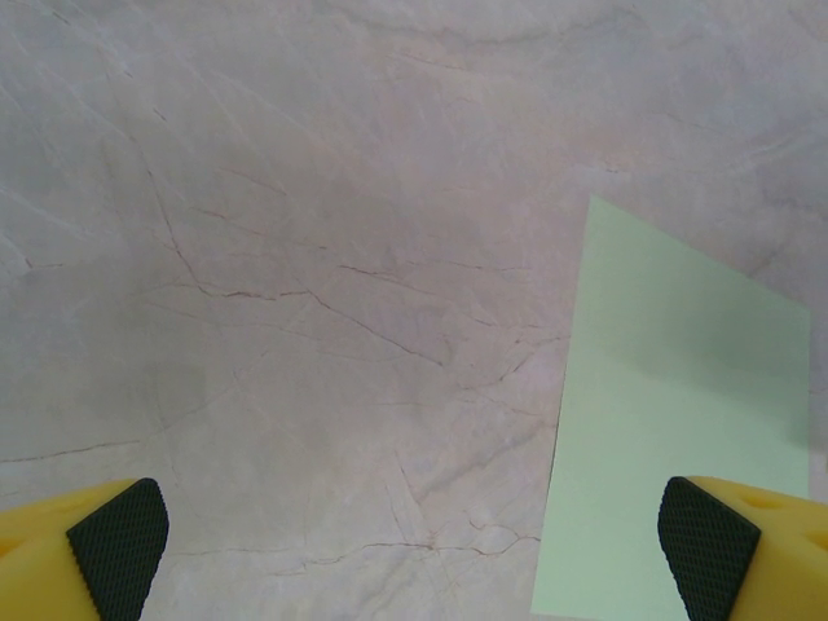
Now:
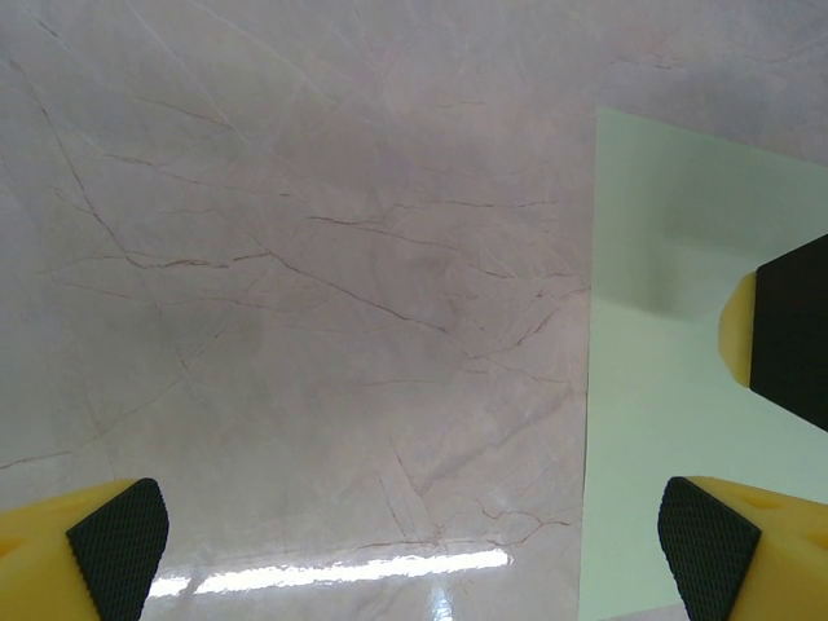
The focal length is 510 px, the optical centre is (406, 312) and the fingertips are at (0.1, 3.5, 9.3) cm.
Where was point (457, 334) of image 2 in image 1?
[451, 368]
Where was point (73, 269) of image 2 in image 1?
[157, 293]
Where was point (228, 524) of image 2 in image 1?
[260, 515]
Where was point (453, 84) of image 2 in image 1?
[453, 173]
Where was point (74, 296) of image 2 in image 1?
[156, 314]
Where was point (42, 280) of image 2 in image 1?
[133, 299]
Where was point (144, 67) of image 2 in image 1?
[225, 146]
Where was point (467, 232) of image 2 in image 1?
[461, 286]
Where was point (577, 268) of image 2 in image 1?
[547, 322]
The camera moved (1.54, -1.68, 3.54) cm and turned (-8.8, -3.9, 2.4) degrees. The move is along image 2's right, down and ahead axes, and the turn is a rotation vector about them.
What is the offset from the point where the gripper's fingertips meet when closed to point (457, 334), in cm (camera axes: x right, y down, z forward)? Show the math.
Match in image 1: (451, 368)
Lens distortion: small
Corrected for the turn = (451, 368) rotated by (8.8, 3.9, -2.4) degrees = (487, 287)
Shift in y = 287 - 334 = -47 px
Pixels from centre = 287 - 312 = -25 px
Depth = (focal length × move down - pixels from centre × move ahead) / shift = (510 × (-1.68) - (-25) × 3.54) / (-47) = (-856.8 - (-88.5)) / (-47) = -768.3 / (-47) = 16.3 cm
Right of the camera = (x - centre x) × depth / focal length = (457 - 406) × 16.3 / 510 = 1.6 cm
Down from the camera = (y - centre y) × depth / focal length = (334 - 312) × 16.3 / 510 = 0.7 cm
Offset = (right, down, depth) - fingertips = (1.6, 0.7, 16.3) - (0.1, 3.5, 9.3) = (1.5, -2.8, 7.0) cm
If I closed now, would that point be between the fingertips? no
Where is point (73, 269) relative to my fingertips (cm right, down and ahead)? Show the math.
Match in image 1: (157, 293)
Lens distortion: small
Corrected for the turn = (157, 293) rotated by (8.8, 3.9, -2.4) degrees = (193, 225)
Shift in x = 193 - 73 = 120 px
Pixels from centre = 193 - 406 = -213 px
Depth = (focal length × move right - pixels from centre × move ahead) / shift = (510 × 1.54 - (-213) × 3.54) / 120 = (785.4 - (-754.02)) / 120 = 1539.42 / 120 = 12.8 cm
Right of the camera = (x - centre x) × depth / focal length = (73 - 406) × 12.8 / 510 = -8.4 cm
Down from the camera = (y - centre y) × depth / focal length = (269 - 312) × 12.8 / 510 = -1.1 cm
Offset = (right, down, depth) - fingertips = (-8.4, -1.1, 12.8) - (0.1, 3.5, 9.3) = (-8.5, -4.6, 3.5) cm
If I closed now, would that point be between the fingertips? no
